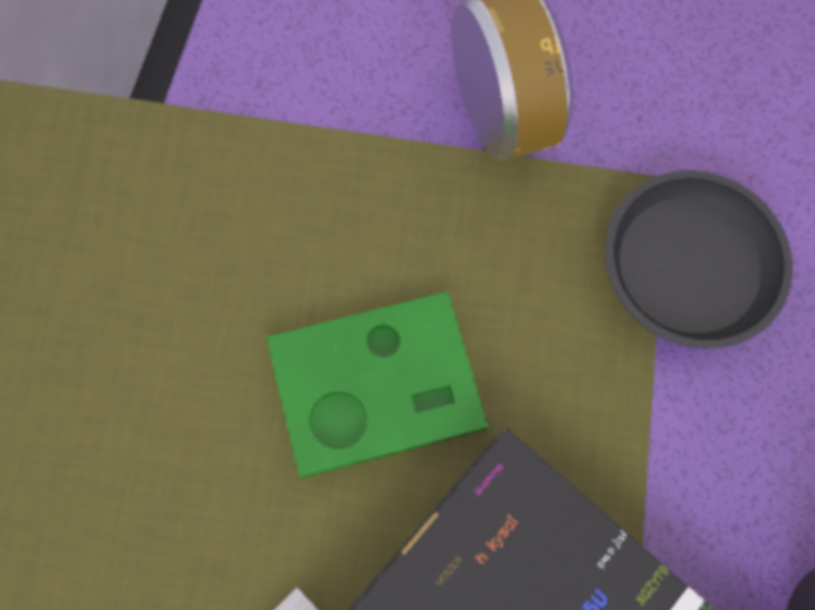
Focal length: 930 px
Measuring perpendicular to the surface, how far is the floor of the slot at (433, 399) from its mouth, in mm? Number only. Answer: 6
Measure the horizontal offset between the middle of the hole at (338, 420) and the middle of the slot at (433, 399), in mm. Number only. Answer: 48
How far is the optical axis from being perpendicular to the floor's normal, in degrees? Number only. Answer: 75
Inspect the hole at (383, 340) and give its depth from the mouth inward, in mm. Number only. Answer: 8
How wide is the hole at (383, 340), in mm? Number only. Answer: 17
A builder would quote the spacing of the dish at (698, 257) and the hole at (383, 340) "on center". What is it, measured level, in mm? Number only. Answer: 166
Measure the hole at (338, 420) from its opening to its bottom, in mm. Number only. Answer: 7
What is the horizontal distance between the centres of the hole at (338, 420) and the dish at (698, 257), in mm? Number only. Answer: 200
